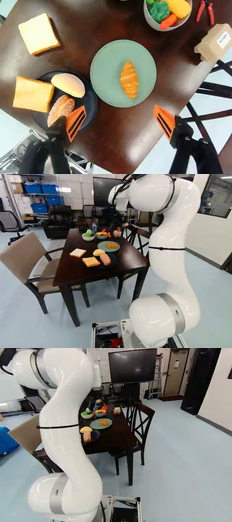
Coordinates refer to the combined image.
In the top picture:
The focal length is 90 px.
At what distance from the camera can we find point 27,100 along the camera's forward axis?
0.960ft

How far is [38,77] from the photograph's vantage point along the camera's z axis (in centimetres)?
31.9

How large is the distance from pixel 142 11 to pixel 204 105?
1.49 m

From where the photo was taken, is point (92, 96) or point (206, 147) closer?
point (206, 147)

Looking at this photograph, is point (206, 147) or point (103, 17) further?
point (103, 17)

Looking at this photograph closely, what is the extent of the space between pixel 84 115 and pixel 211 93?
0.65m

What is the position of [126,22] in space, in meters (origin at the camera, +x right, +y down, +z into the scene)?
(0.026, -0.260, 0.327)

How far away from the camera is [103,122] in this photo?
36.9 centimetres

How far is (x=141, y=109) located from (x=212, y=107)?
4.899 ft

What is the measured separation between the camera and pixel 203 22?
13.62 inches

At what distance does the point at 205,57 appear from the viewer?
0.32 metres

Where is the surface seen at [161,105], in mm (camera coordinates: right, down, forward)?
(182, 63, 374)

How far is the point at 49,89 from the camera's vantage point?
1.000ft

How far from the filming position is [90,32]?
31.9cm

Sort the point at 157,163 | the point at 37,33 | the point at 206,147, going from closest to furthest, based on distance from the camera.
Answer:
the point at 206,147, the point at 37,33, the point at 157,163

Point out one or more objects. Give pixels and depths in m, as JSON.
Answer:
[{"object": "pale bun", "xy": [69, 85], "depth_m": 0.283}, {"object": "green plate", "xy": [105, 88], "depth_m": 0.336}, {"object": "golden croissant", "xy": [129, 79], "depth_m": 0.317}, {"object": "carton", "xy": [212, 42], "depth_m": 0.286}, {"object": "dark wooden counter", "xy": [136, 136], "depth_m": 0.383}, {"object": "scored roll", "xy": [59, 110], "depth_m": 0.288}]

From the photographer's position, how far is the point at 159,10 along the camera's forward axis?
0.850ft

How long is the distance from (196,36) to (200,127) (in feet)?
1.53
